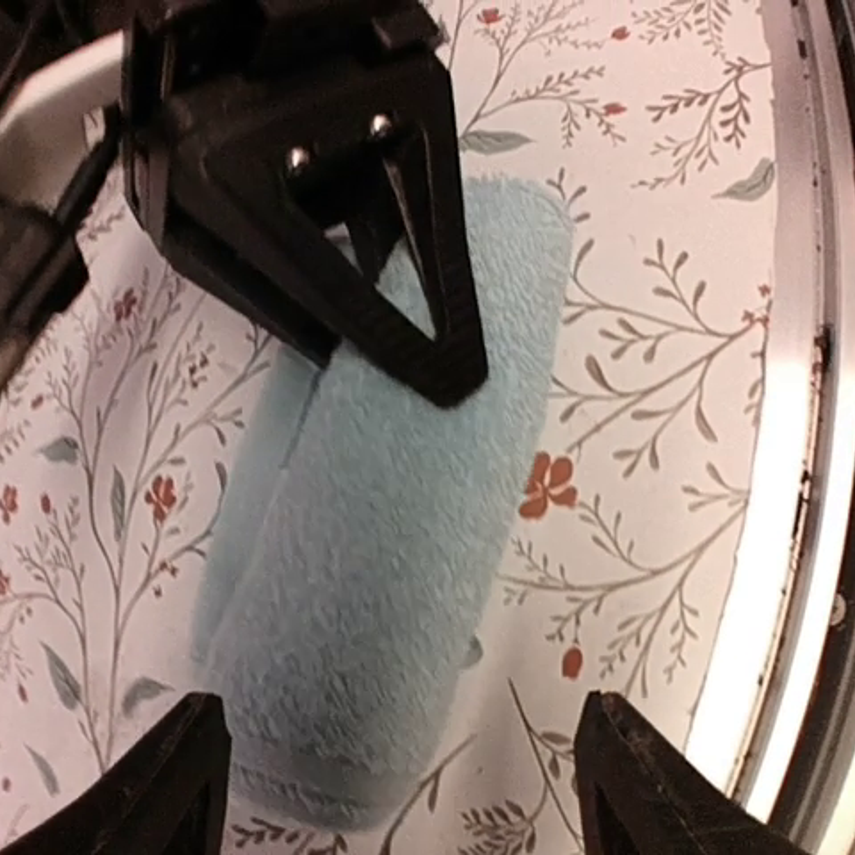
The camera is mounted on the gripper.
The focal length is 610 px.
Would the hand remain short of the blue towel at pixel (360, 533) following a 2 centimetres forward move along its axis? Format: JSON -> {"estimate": true}
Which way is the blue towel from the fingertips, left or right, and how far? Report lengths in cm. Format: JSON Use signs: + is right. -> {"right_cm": -0.8}
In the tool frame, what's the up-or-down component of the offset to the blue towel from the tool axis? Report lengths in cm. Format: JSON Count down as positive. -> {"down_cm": -1.9}
